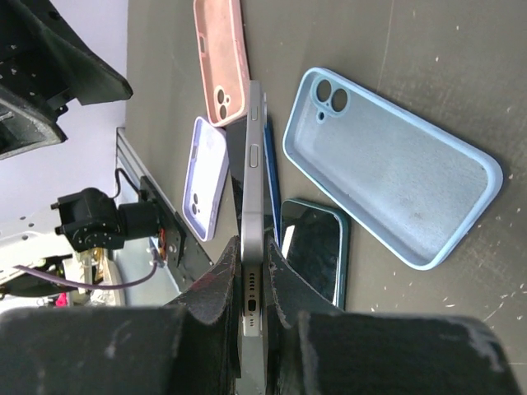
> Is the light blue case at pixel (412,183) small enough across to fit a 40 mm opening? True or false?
False.
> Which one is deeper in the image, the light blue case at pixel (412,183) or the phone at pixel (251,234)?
light blue case
